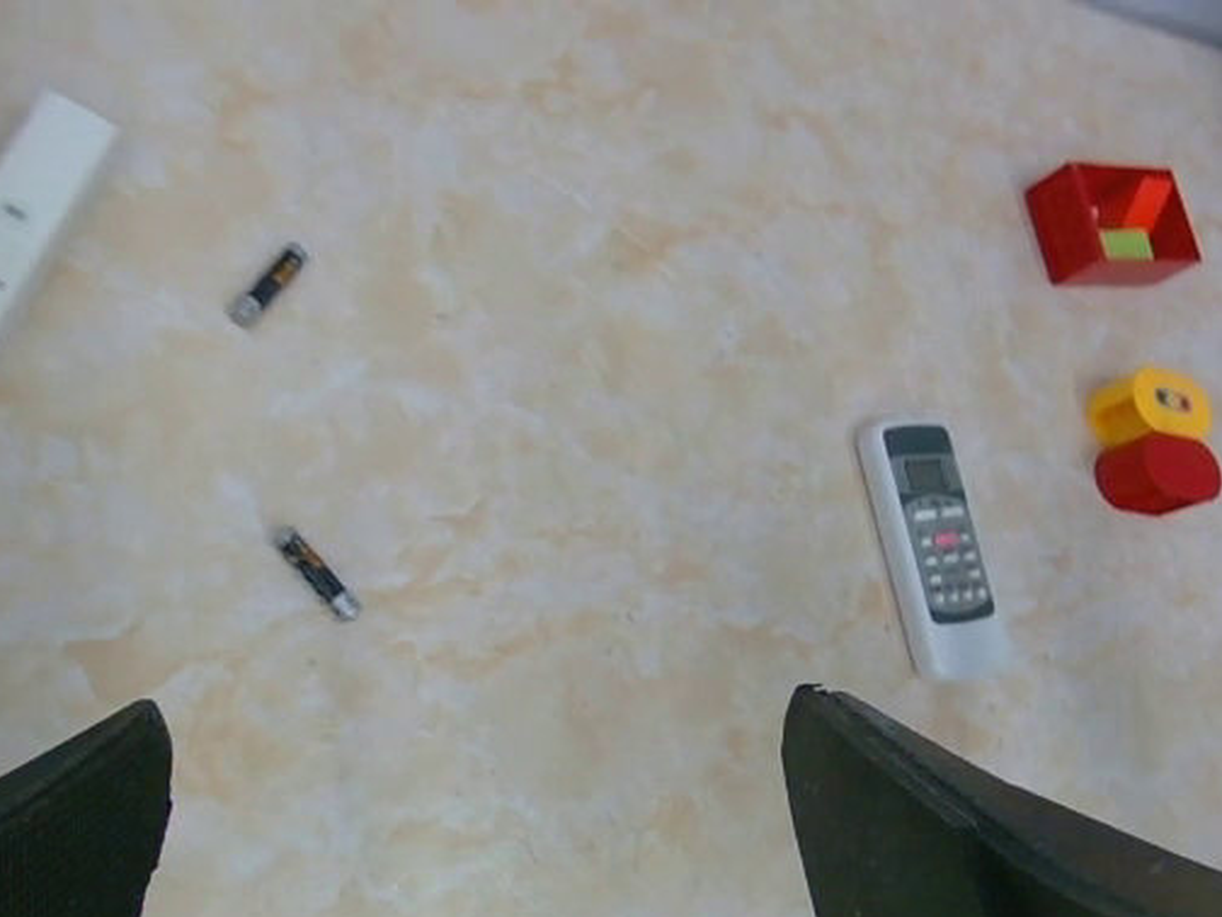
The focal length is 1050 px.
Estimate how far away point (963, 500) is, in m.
0.533
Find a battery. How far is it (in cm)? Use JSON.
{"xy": [292, 547], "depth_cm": 40.2}
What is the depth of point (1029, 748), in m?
0.534
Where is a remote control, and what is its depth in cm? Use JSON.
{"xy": [956, 636], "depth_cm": 51.1}
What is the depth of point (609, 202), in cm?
51.3
